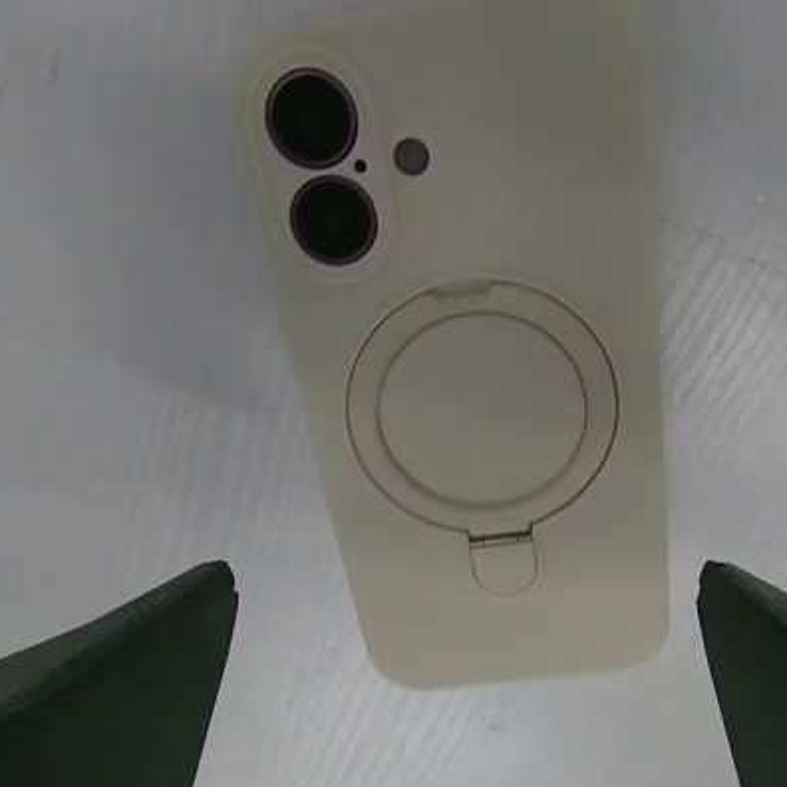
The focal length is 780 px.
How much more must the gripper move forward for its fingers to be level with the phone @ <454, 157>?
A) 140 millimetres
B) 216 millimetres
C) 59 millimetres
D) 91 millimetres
C) 59 millimetres

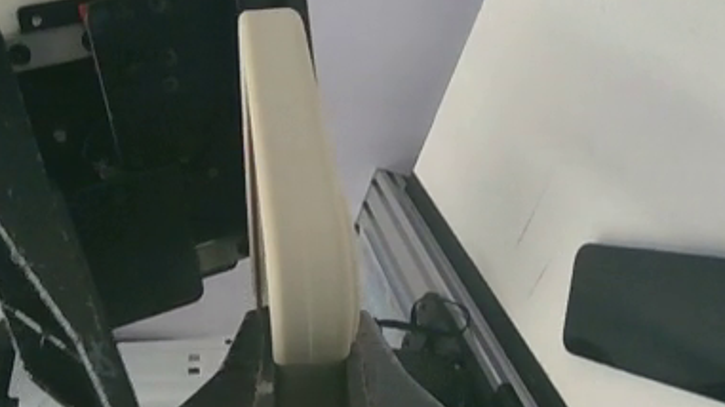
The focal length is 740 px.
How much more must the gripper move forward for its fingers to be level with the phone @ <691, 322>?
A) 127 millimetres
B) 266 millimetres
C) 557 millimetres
A) 127 millimetres

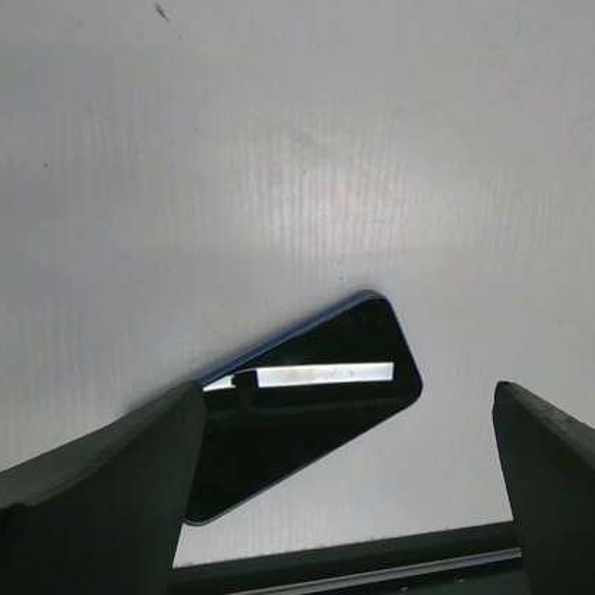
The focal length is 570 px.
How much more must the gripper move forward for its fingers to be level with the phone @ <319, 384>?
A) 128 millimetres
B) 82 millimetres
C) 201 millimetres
B) 82 millimetres

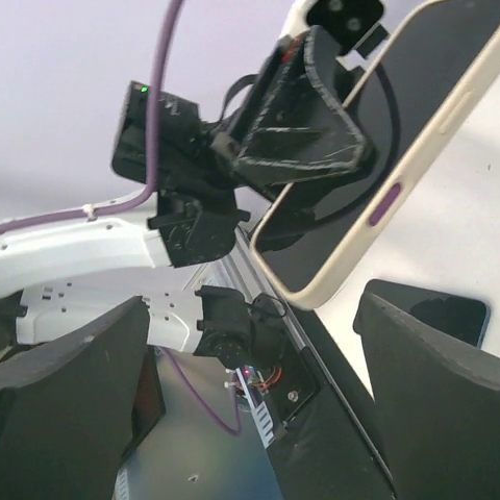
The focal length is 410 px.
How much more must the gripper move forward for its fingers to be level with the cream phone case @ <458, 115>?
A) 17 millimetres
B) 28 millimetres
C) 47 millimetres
C) 47 millimetres

